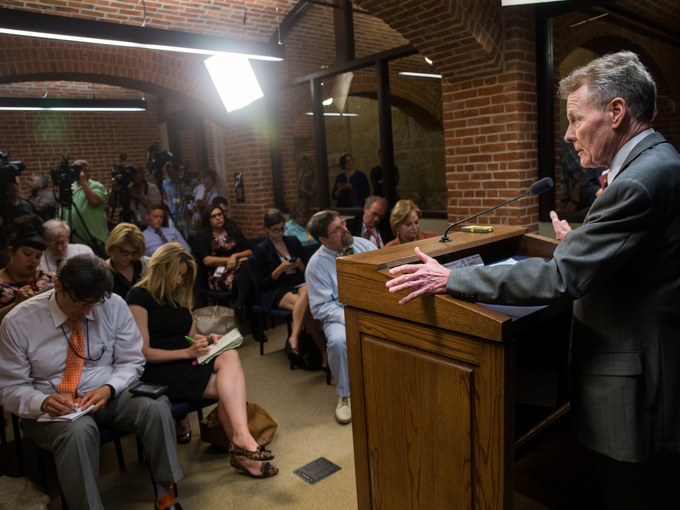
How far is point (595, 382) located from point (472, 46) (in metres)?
2.92

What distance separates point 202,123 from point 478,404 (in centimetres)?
788

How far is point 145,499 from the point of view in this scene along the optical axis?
2.40 meters

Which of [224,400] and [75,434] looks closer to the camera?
[75,434]

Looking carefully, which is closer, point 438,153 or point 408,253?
point 408,253

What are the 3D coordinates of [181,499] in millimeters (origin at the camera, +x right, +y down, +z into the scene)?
(-763, 1180, 2399)

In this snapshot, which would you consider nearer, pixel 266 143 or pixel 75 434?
pixel 75 434

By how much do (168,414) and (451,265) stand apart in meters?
1.52

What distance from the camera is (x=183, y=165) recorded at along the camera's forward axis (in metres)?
7.14

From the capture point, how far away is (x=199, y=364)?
2.68 m

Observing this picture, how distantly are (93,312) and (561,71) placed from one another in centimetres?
369

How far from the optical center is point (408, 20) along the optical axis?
3591mm

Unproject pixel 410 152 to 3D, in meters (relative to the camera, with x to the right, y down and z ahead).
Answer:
(0.71, -1.02, 4.90)

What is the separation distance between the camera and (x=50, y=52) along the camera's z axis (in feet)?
19.4

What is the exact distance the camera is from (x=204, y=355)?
2.68m

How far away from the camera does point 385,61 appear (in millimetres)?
4826

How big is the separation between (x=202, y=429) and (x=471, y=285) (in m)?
2.16

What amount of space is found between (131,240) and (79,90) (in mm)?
7099

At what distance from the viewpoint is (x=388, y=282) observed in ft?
4.35

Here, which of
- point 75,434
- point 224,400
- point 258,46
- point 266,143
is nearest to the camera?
point 75,434

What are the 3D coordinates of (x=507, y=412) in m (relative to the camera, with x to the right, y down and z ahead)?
(0.44, 0.41, 1.27)

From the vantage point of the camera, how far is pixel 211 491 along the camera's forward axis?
244 cm

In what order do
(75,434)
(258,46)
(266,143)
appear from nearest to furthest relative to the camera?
1. (75,434)
2. (258,46)
3. (266,143)
